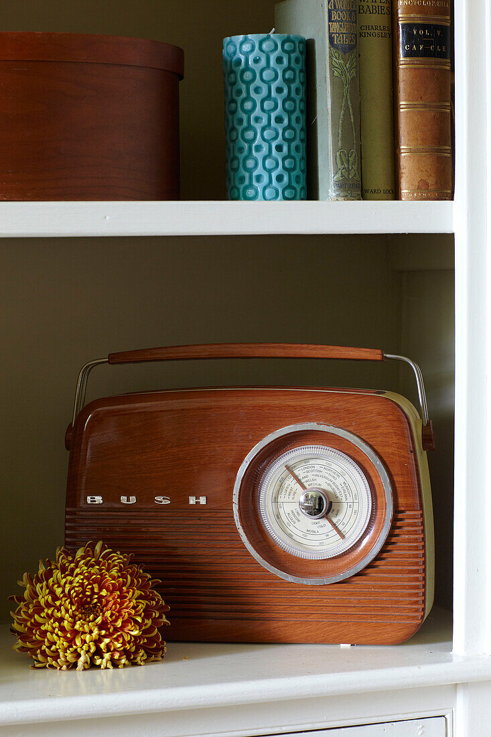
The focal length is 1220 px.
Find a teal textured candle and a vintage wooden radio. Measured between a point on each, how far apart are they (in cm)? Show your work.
Teal textured candle: at (264, 116), depth: about 103.4 cm
Vintage wooden radio: at (263, 500), depth: about 107.7 cm
Offset across the image: about 33.0 cm
Depth offset = 107.7 - 103.4 = 4.3 cm
Total distance = sqrt(offset across the image^2 + depth offset^2) = sqrt(33.0^2 + 4.3^2) = 33.3 cm
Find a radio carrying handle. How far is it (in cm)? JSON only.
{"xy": [258, 354], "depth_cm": 110.9}
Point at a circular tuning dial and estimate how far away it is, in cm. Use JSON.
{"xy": [313, 502], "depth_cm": 106.7}
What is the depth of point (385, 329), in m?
1.346
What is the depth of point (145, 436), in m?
1.088
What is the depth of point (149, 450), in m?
1.087
